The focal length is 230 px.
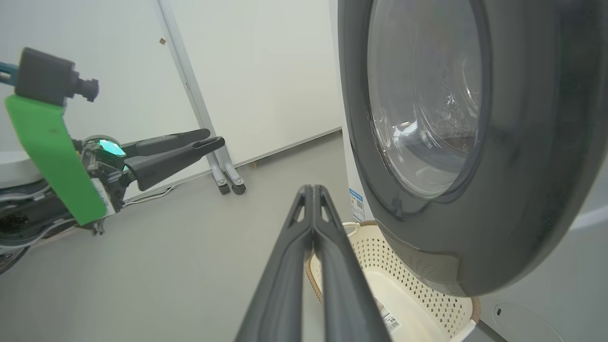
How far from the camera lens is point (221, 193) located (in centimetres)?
118.2

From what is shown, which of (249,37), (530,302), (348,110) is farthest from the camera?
(249,37)

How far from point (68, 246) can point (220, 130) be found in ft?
2.860

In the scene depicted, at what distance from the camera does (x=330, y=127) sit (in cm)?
142.0

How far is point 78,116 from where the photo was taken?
1.059 meters

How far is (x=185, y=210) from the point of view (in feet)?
3.593

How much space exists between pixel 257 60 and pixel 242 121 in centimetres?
31.7

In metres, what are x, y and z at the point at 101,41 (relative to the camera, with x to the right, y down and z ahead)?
(-0.873, -0.634, 0.972)

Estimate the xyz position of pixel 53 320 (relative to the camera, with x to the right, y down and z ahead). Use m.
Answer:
(-0.749, 0.403, 0.652)

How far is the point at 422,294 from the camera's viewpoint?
0.494m

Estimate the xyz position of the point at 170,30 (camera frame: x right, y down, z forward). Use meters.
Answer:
(-0.595, -0.708, 1.029)

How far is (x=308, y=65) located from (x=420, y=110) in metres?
0.978

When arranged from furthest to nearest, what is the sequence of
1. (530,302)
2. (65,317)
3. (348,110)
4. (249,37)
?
(249,37) → (65,317) → (348,110) → (530,302)

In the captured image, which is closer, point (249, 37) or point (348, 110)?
point (348, 110)

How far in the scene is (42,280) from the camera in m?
0.817

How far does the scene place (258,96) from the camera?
1.246m

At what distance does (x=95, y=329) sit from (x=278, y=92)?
1201 mm

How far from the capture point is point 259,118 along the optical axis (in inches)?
51.06

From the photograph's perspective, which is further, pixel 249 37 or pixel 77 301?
pixel 249 37

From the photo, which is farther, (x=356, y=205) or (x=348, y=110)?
(x=356, y=205)

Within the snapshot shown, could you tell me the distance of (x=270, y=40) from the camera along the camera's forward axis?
1149 millimetres

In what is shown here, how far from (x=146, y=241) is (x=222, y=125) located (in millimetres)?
673

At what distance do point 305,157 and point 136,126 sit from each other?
87.6 centimetres
